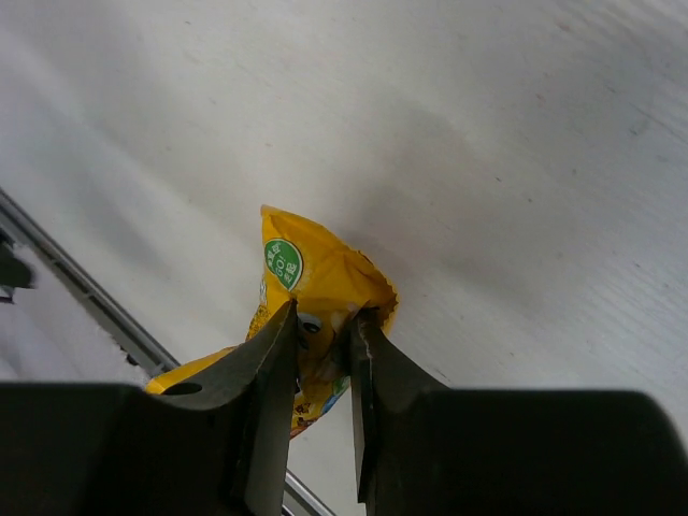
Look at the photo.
Is the spot at pixel <318, 130> less than 8.5 centimeters out from the lens?
No.

Give the depth of the spot at pixel <181, 294> relative to the camera. Roughly is fine.
~29 centimeters.

Is it the case that the spot at pixel <459, 235> lies farther from the camera than the spot at pixel <71, 162>?
No.

I want to know how far the spot at pixel <83, 63> is from the spot at pixel <318, 130>. Roughly is fine.
~17 centimeters.

Distance of the spot at pixel <302, 199> relative to the spot at pixel <459, 235>? Roughly is fine.
~8 centimeters.

How far is the spot at pixel <302, 199> from where the picture was taken? Roughly is fine.
~21 centimeters.

Let me know the depth of the spot at pixel <159, 208>. Roughly is fine.
~27 centimeters.

